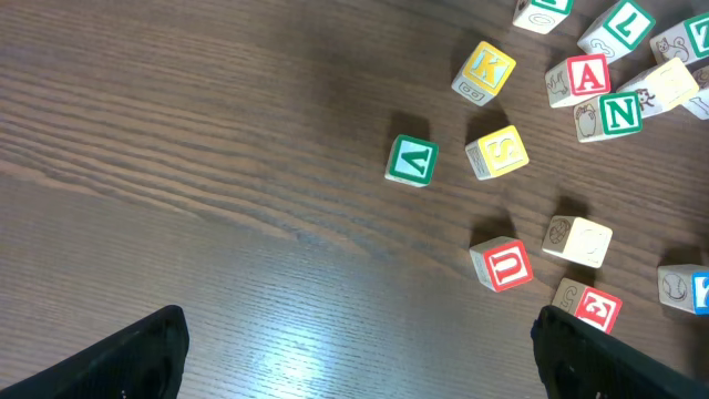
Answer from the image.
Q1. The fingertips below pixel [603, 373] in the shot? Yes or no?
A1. no

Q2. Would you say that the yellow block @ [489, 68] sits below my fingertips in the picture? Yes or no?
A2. no

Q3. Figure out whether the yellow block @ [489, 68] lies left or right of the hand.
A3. right

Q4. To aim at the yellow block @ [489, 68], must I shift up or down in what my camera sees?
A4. up

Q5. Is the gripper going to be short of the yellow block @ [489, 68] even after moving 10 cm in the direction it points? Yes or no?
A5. yes

